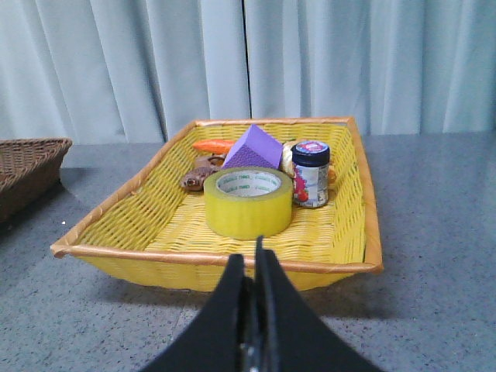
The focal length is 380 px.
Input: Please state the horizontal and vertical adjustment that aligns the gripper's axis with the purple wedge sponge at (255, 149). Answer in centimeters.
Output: right by 0.7 centimeters; down by 7.8 centimeters
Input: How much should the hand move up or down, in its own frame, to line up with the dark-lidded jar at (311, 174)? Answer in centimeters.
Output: down by 9.6 centimeters
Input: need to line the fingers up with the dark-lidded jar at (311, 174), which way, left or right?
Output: right
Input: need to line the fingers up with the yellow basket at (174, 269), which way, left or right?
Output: left
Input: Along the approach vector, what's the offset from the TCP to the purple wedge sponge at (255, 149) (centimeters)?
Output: roughly 40.7 centimeters
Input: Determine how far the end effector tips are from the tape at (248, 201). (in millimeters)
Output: roughly 312 millimeters
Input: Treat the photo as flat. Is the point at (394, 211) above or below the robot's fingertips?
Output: above
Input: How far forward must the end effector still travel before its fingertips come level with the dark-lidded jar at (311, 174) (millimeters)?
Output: roughly 355 millimeters
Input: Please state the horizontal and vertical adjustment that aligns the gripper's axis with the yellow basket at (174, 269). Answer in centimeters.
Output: left by 6.8 centimeters; down by 12.7 centimeters
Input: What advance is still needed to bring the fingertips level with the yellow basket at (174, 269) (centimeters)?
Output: roughly 19.4 centimeters
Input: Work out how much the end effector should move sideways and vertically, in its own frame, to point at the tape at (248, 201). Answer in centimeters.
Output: left by 0.2 centimeters; down by 10.6 centimeters
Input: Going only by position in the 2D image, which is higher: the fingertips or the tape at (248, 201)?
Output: the tape at (248, 201)
